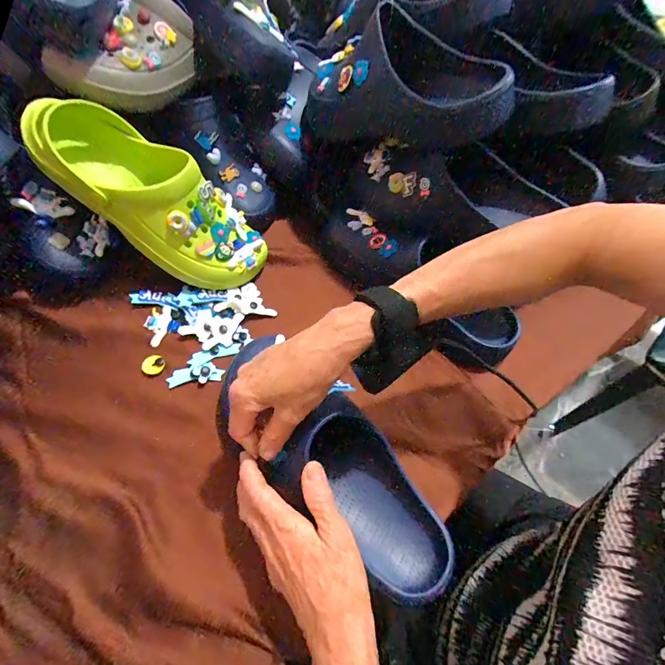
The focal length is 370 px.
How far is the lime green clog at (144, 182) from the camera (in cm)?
45.8
